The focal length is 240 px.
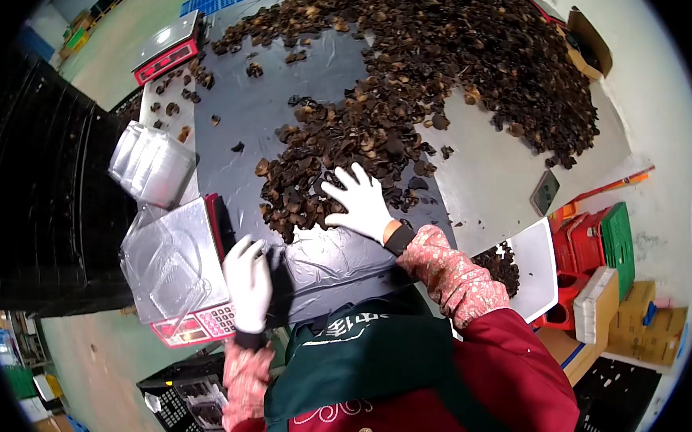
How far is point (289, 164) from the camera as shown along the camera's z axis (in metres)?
0.527

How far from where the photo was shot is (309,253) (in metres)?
0.516

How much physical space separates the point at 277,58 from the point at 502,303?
0.820 m

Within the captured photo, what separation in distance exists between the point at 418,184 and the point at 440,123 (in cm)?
19.2

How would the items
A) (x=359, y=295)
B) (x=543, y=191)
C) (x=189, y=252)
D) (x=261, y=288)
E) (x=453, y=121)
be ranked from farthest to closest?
1. (x=543, y=191)
2. (x=453, y=121)
3. (x=359, y=295)
4. (x=189, y=252)
5. (x=261, y=288)

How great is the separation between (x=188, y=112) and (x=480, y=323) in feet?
2.846

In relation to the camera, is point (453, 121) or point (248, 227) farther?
point (453, 121)

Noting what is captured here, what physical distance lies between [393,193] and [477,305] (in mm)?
298

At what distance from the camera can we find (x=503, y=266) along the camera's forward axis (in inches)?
36.91

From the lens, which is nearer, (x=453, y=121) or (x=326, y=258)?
(x=326, y=258)

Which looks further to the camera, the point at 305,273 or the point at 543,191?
the point at 543,191

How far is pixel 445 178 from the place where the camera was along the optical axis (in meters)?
0.556

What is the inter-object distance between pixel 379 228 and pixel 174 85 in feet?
2.725

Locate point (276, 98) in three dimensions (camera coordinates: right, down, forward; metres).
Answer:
(-0.185, -0.319, 0.577)

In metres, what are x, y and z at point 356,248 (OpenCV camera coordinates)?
(0.023, 0.071, 0.522)

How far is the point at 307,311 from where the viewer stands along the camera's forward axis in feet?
1.652

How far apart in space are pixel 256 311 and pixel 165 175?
386 mm

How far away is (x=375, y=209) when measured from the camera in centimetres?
47.2

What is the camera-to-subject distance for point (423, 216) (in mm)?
534

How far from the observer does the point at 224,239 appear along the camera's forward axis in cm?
47.4

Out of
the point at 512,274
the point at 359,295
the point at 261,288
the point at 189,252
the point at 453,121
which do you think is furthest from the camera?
the point at 512,274

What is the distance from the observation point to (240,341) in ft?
1.125

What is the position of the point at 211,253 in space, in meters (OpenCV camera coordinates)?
(-0.261, 0.073, 0.413)
